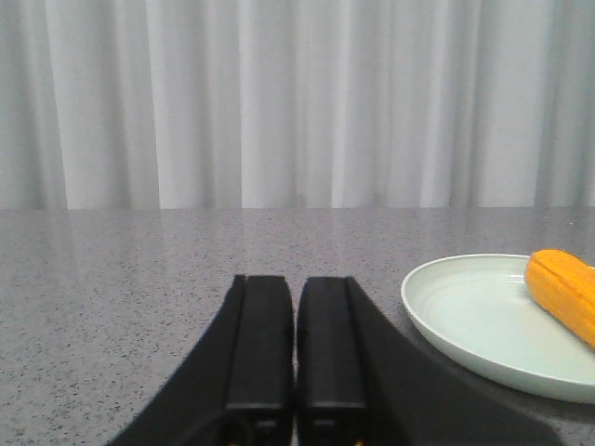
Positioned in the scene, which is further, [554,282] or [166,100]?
[166,100]

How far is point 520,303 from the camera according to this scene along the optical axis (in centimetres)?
37.8

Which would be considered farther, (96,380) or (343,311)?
(96,380)

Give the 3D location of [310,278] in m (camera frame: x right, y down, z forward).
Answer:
(0.003, 0.019, 0.116)

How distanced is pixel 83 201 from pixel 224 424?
74.8cm

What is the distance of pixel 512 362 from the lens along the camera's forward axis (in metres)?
0.30

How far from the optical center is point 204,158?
736mm

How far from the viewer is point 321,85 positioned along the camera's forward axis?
689mm

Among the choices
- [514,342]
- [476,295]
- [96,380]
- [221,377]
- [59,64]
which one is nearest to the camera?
[221,377]

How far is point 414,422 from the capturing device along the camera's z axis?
0.204 ft

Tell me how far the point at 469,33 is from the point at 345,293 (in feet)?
2.19

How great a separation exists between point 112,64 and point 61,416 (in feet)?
1.86

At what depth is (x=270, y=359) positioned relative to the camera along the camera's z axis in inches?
3.25

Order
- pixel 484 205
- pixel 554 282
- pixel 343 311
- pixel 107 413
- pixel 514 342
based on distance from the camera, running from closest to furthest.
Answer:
1. pixel 343 311
2. pixel 107 413
3. pixel 514 342
4. pixel 554 282
5. pixel 484 205

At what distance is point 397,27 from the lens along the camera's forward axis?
676 millimetres

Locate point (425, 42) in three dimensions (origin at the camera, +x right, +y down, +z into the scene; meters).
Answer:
(0.187, -0.236, 0.675)

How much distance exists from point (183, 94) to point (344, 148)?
259 mm

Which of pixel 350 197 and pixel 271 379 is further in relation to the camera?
pixel 350 197

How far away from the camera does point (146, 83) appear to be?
69.9cm

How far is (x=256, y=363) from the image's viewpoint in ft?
0.27

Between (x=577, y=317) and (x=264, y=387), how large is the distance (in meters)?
0.31

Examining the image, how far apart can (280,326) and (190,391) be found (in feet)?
0.08

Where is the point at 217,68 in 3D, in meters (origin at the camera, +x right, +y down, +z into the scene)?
(-0.124, -0.204, 0.695)
